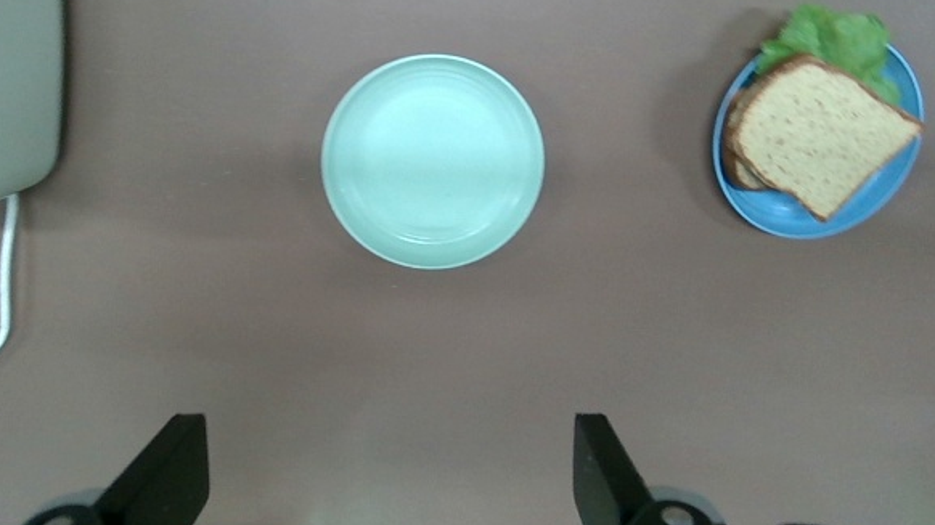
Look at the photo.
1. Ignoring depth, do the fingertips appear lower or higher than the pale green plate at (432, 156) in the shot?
lower
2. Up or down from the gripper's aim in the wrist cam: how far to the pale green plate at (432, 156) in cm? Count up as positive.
+5.8
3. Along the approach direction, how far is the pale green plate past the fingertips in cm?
42.4
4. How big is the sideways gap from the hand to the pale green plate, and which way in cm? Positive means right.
+1.0
